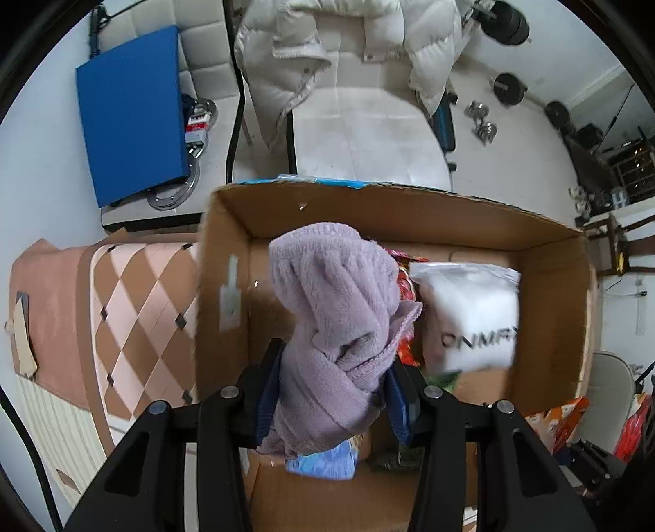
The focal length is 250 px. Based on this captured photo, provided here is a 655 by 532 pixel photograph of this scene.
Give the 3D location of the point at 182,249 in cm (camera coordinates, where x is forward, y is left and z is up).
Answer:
(22.2, 14.8, 2.9)

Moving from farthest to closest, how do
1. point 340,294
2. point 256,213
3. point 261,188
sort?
point 256,213 → point 261,188 → point 340,294

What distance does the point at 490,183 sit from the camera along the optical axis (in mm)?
1088

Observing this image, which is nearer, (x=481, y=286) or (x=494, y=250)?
(x=481, y=286)

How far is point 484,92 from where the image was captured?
1176mm

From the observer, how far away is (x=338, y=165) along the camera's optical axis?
0.56m

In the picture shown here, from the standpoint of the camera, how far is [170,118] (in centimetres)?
39.9

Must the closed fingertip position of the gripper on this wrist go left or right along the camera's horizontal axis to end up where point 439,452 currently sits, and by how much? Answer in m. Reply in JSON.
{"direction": "right", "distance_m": 0.028}

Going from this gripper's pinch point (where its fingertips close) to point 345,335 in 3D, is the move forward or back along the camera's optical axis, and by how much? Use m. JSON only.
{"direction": "back", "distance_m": 0.045}

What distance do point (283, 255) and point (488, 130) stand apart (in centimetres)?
153.6

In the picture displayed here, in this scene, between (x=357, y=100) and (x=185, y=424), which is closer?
(x=185, y=424)

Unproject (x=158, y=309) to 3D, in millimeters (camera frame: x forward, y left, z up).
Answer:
(213, 174, -32)

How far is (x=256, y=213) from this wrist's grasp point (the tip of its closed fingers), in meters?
0.10

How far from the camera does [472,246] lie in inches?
9.56

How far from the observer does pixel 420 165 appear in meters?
0.58

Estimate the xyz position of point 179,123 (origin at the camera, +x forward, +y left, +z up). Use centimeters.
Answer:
(41.4, 33.9, 34.9)

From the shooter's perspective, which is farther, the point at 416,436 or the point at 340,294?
the point at 340,294

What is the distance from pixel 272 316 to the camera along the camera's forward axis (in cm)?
21.8

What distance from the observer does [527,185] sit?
1135mm

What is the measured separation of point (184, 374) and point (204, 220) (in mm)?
177

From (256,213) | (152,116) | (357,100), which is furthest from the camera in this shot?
(357,100)

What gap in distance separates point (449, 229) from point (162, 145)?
59.6 centimetres

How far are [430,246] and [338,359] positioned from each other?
7.41 inches

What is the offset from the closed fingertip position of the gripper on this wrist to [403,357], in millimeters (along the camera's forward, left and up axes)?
(73, -64, -34)

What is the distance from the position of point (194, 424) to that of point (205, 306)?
0.247 feet

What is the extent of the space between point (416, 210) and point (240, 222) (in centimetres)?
12.3

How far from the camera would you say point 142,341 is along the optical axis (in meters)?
0.21
